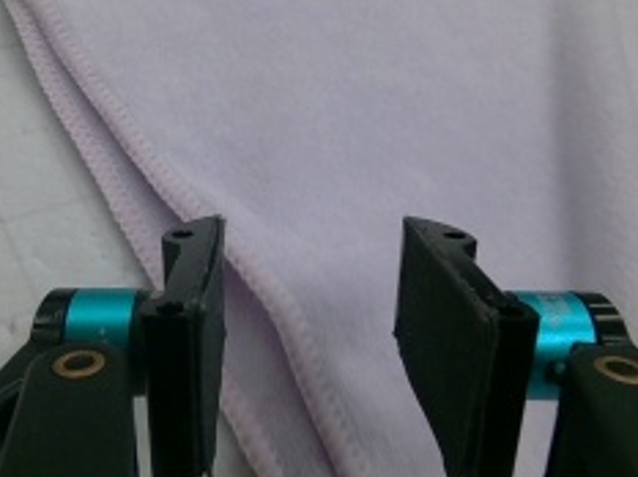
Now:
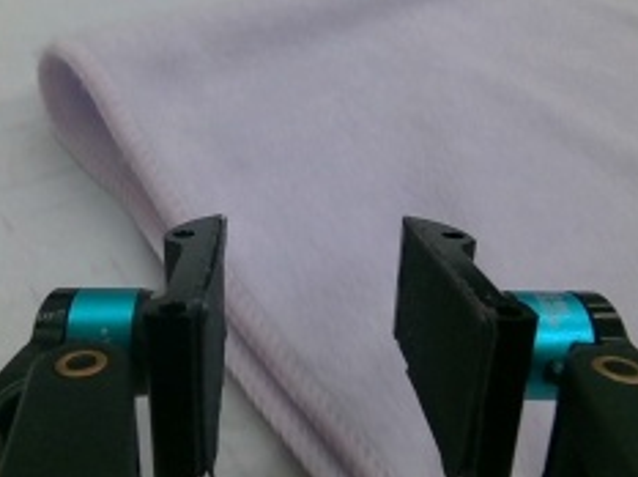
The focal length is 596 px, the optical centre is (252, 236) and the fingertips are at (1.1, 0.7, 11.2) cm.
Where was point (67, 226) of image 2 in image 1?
[1, 92]
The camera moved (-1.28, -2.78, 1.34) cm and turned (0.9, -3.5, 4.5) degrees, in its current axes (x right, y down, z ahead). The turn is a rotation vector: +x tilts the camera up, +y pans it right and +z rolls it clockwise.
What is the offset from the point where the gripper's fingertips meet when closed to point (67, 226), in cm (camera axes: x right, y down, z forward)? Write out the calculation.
In image 1: (1, 92)
Lens distortion: small
Without the rotation = (1, 92) rotated by (-0.9, 3.5, -4.5) degrees = (34, 123)
Disparity in y = 123 - 226 = -103 px
Pixels from centre = 123 - 236 = -113 px
Depth = (focal length * move down - pixels from centre * move ahead) / disparity = (596 * (-2.78) - (-113) * 1.34) / (-103) = (-1656.88 - (-151.42)) / (-103) = -1505.46 / (-103) = 14.6 cm
Right of the camera = (x - centre x) * depth / focal length = (67 - 252) * 14.6 / 596 = -4.5 cm
Down from the camera = (y - centre y) * depth / focal length = (226 - 236) * 14.6 / 596 = -0.2 cm
From the fingertips = (right, down, depth) - fingertips = (-4.5, -0.2, 14.6) - (1.1, 0.7, 11.2) = (-5.6, -0.9, 3.4) cm
Between the fingers? no
